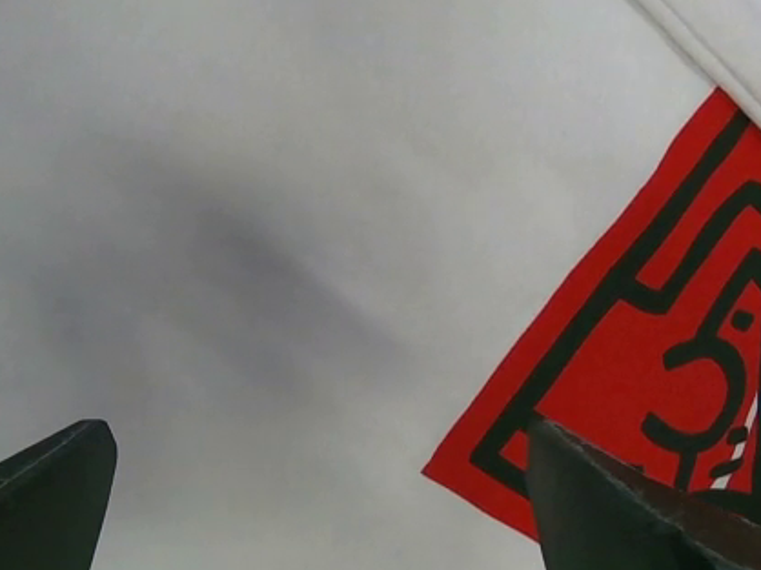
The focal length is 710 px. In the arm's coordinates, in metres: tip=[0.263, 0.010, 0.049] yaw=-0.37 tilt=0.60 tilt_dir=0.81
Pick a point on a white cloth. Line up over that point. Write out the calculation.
White cloth: pixel (224, 166)
Spot straight below the gripper: (282, 367)
Error right in the image ≈ -0.014 m
Error up in the image ≈ 0.052 m
Image right, in the arm's axes = (cos(yaw), sin(yaw)) = (cos(-0.37), sin(-0.37)) = (0.932, -0.362)
Image up, in the arm's axes = (-sin(yaw), cos(yaw)) = (0.362, 0.932)
Move = error right * image right + error up * image up = -0.014 * (0.932, -0.362) + 0.052 * (0.362, 0.932) = (0.006, 0.054) m
New position = tip + move = (0.263, 0.010) + (0.006, 0.054) = (0.269, 0.064) m
Distance to move = sqrt(0.006^2 + 0.054^2) = 0.054 m
Already lined up (within 0.02 m)? 0.054 >= 0.02, so no
